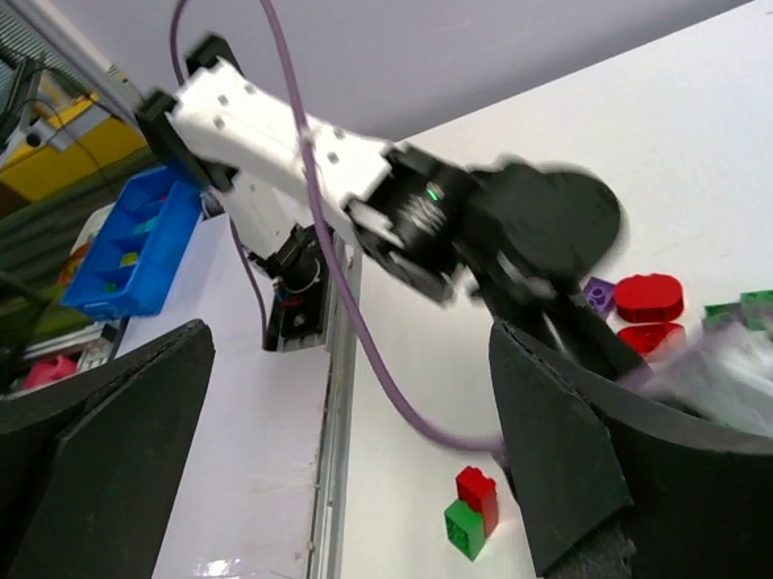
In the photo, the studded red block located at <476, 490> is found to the right of the gripper.
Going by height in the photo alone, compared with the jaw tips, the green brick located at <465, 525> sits lower.
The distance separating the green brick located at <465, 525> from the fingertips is 39.9 cm.
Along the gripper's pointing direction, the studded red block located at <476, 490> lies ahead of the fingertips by 5.8 cm.
